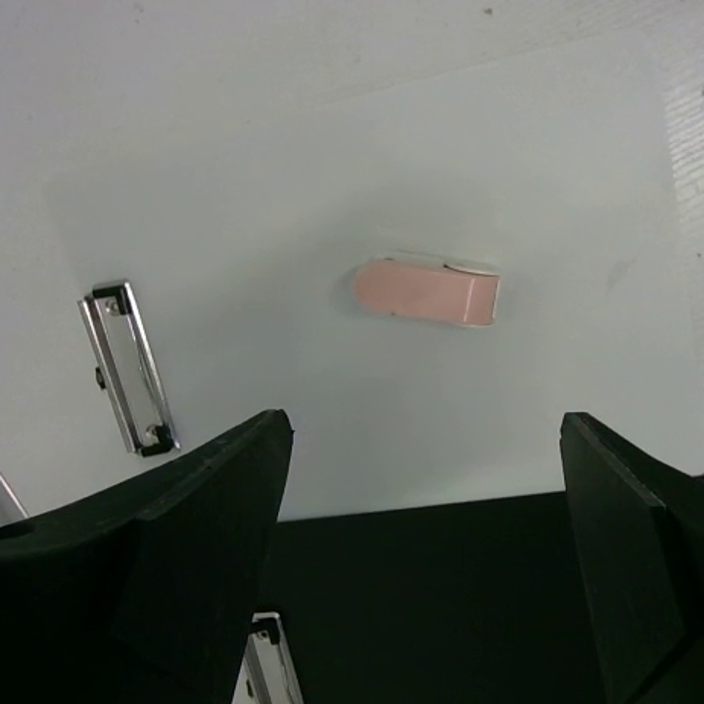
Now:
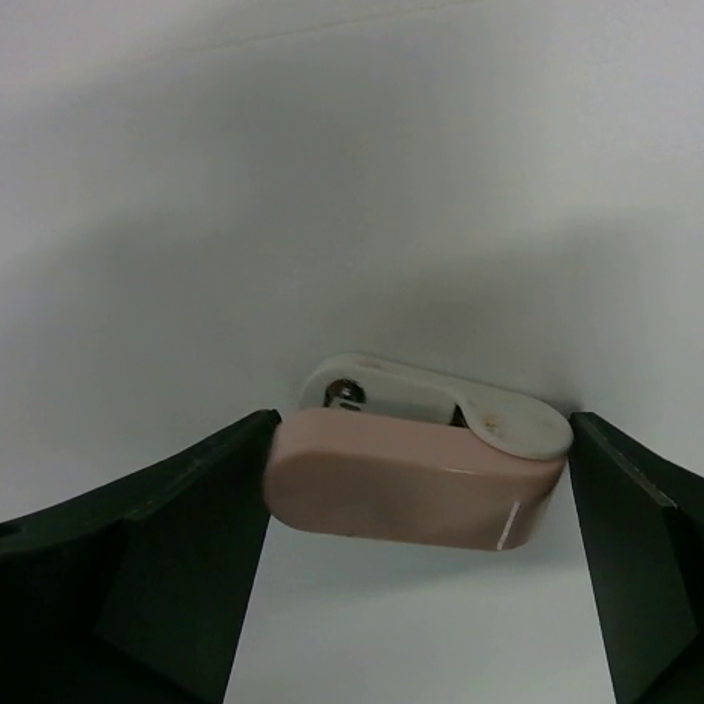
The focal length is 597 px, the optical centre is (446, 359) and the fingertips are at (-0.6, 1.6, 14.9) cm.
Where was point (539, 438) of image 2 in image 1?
[485, 269]
